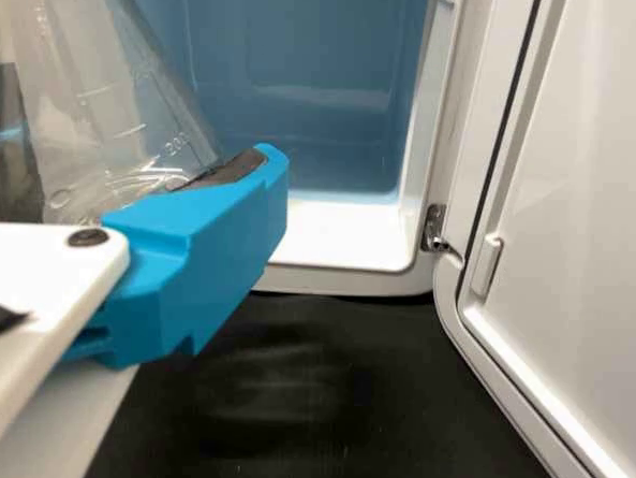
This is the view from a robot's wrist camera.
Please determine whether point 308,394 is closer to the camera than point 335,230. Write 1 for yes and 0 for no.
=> 1
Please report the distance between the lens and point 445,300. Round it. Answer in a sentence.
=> Point 445,300 is at a depth of 28 cm.
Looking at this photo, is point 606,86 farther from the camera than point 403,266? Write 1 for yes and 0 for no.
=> 0
